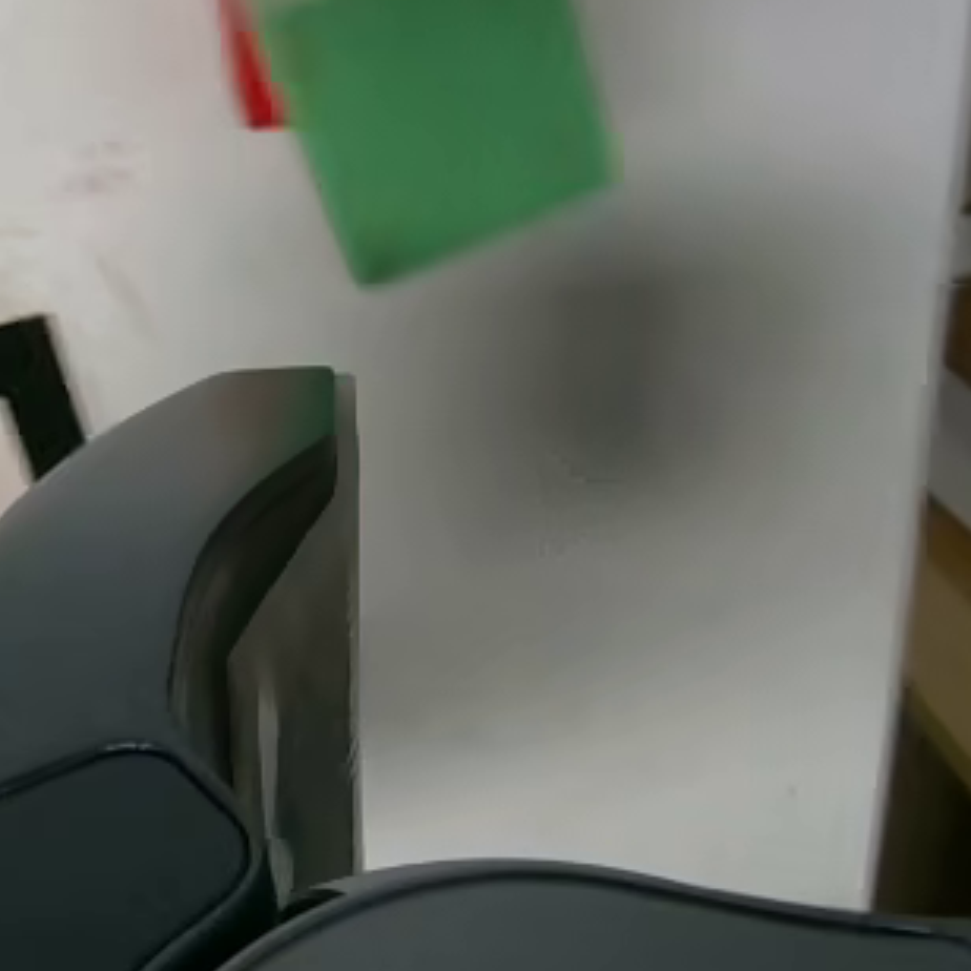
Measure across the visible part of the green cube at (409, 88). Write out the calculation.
Real span ≈ 4.2 cm
Edges: (297, 133), (575, 23)
Apparent span = √((575 − 297)² + (133 − 23)²) = 299 px
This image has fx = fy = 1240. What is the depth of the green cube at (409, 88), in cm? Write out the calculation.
Distance = focal length × real span / apparent span = 1240 × 4.2 / 299 = 17.4 cm
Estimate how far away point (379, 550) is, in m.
0.34
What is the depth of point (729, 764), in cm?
41.4
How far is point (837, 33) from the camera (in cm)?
28.5
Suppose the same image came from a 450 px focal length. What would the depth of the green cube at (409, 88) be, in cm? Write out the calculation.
Distance = focal length × real span / apparent span = 450 × 4.2 / 299 = 6.3 cm
